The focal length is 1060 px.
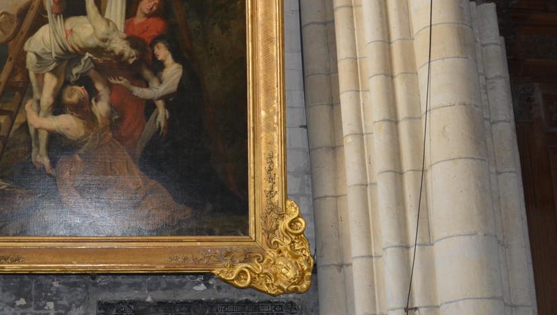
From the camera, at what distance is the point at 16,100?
7.74 m

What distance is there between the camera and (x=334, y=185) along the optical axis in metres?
8.12

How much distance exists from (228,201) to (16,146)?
163cm

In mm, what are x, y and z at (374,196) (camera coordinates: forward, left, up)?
(7474, -664, -272)

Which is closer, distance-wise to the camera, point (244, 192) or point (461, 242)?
point (461, 242)

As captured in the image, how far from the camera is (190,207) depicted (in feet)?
25.7

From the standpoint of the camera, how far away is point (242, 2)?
8112 mm

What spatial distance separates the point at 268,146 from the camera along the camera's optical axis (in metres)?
7.95

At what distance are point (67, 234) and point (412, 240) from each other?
8.17 ft

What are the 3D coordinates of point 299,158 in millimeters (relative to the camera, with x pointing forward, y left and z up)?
(8571, -163, -7)

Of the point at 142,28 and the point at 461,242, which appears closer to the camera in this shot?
the point at 461,242

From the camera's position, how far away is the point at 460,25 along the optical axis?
6849 mm

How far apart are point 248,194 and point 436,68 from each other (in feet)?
6.02

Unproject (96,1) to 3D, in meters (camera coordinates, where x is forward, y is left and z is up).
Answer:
(7.94, 1.37, 1.18)

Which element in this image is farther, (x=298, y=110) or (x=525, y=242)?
(x=298, y=110)

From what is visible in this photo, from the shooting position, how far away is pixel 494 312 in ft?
20.7

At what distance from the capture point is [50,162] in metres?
7.71

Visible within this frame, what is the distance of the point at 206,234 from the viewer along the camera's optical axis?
25.6ft

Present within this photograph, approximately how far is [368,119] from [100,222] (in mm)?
2076

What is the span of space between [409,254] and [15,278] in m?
3.06

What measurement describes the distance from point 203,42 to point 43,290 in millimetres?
2266
